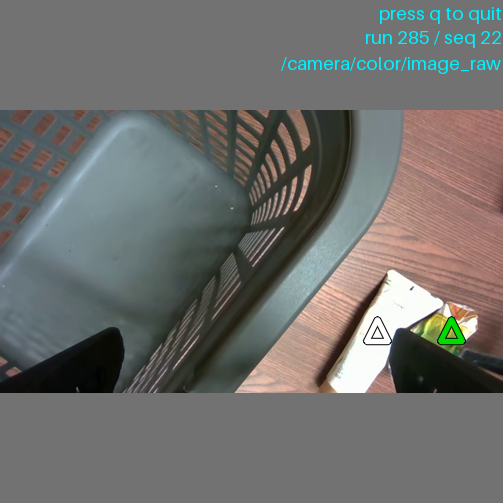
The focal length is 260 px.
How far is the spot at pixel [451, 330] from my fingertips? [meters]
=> 0.392 m
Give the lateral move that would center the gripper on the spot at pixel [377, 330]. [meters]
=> 0.178 m to the right
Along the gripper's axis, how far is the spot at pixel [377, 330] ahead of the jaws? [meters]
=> 0.206 m
